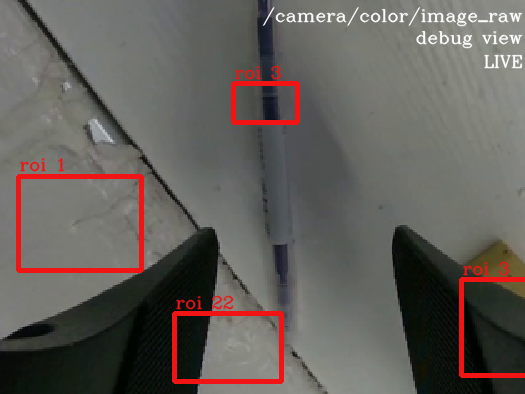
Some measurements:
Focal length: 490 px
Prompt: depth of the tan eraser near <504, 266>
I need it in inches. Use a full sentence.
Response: Seen from the camera, the tan eraser near <504, 266> lies at a depth of 7.1 inches.

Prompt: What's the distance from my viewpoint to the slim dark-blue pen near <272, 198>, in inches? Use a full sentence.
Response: In camera coordinates, the slim dark-blue pen near <272, 198> has a depth of 7.0 inches.

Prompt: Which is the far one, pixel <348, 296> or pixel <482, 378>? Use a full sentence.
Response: Comparing pixel <482, 378> and pixel <348, 296>, the more distant object is pixel <348, 296>.

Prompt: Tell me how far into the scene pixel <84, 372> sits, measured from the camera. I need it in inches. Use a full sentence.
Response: From the viewpoint of this photo, pixel <84, 372> is 2.6 inches away.

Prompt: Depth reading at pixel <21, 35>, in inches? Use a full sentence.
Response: The distance between the camera and pixel <21, 35> comes out to 6.0 inches.

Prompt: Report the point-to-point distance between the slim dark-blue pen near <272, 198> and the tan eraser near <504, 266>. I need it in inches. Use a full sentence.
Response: The actual distance between the slim dark-blue pen near <272, 198> and the tan eraser near <504, 266> is close to 3.7 inches.

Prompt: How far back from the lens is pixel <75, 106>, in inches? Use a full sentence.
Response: The camera is separated from pixel <75, 106> by 6.5 inches.

